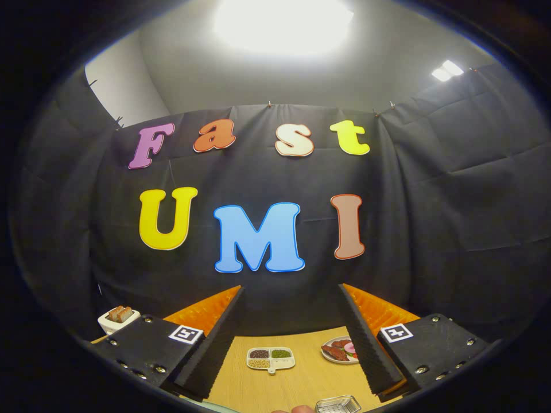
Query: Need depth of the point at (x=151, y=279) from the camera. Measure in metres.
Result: 0.662 m.
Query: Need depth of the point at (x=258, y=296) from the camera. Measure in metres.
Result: 0.696 m.
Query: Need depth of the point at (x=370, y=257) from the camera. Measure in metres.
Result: 0.789 m.
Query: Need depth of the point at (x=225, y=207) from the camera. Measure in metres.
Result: 0.777 m.
